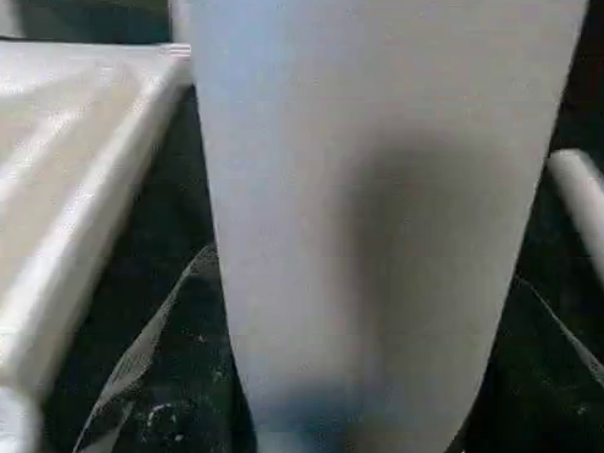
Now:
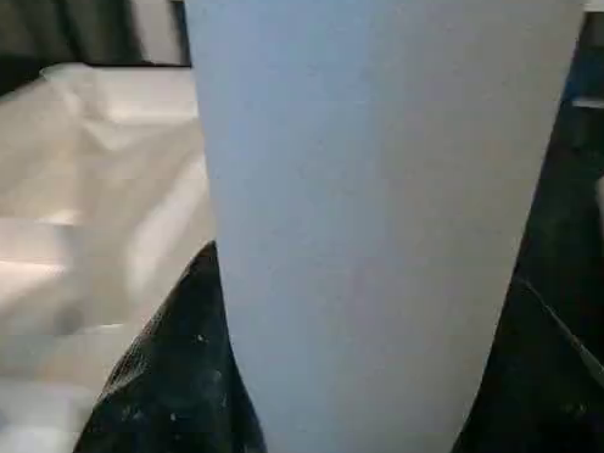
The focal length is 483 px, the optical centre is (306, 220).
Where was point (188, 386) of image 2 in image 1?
on the gripper
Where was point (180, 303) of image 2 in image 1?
on the gripper
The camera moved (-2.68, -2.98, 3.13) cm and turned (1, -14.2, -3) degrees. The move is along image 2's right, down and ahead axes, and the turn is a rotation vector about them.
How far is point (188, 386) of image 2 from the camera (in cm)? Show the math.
In image 1: it moves with the camera, so can't triangulate
Depth ~ 6.0 cm
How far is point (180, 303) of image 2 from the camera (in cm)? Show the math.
In image 1: it moves with the camera, so can't triangulate
Depth ~ 7.1 cm
